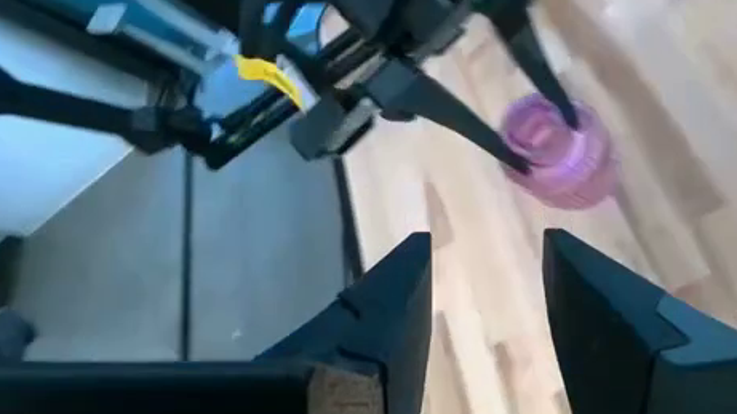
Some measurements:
### does the gripper need to shift left to line up with the ribbed pink vase near (569, 179)
No.

### How much more forward travel do the fingers need to be level with the ribbed pink vase near (569, 179)?
~14.1 cm.

